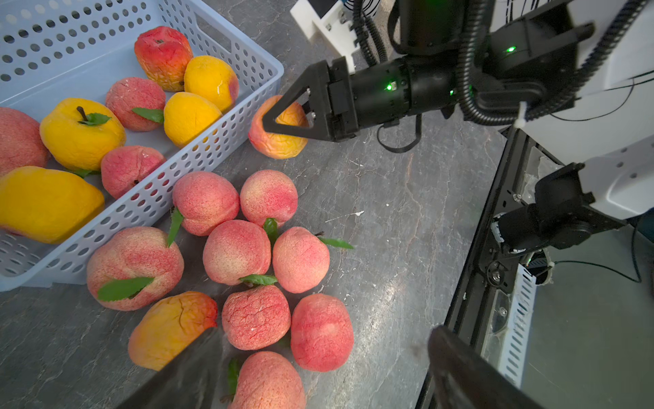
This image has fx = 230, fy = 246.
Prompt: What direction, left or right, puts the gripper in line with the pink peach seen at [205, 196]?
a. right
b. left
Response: b. left

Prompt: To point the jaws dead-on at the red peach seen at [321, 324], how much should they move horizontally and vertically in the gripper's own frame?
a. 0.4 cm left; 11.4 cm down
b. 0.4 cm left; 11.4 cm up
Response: a. 0.4 cm left; 11.4 cm down

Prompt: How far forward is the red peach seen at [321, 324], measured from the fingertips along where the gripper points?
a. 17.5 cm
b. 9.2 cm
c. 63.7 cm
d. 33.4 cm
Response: b. 9.2 cm

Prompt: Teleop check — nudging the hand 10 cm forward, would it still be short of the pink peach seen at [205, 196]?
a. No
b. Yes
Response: b. Yes

